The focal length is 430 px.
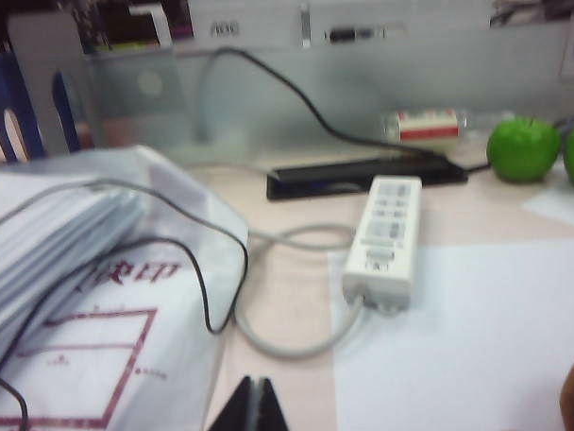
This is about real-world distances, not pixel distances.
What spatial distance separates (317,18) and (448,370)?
64.4 centimetres

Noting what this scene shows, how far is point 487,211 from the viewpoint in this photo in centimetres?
48.1

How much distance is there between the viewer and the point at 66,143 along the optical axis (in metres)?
0.557

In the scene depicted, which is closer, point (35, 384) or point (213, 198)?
point (35, 384)

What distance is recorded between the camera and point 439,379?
29.0 cm

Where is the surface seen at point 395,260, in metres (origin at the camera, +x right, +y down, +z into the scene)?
(0.090, 0.037, 0.355)

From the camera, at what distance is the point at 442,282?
380 millimetres

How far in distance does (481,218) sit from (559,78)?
328 mm

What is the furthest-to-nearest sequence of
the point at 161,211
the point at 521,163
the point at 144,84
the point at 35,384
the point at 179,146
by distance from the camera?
the point at 179,146 → the point at 144,84 → the point at 521,163 → the point at 161,211 → the point at 35,384

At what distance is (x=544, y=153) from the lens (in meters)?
0.500

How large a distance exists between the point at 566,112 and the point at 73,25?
2.391 ft

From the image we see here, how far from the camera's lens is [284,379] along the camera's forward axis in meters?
0.304

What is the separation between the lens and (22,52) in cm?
46.9

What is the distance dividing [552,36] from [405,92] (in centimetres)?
21.6

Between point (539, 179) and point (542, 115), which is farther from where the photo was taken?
point (542, 115)

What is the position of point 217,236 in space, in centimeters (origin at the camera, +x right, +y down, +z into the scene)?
(-6.5, 2.0, 40.6)

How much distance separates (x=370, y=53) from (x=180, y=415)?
52.7 centimetres

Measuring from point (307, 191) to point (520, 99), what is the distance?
37.2cm

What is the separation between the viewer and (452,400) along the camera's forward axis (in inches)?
10.82

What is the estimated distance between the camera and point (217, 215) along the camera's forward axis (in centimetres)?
42.8

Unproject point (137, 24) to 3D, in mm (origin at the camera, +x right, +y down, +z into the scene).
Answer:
(-283, -362, 821)

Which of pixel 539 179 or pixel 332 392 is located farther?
pixel 539 179

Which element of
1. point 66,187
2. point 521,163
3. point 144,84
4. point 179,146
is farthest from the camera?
point 179,146
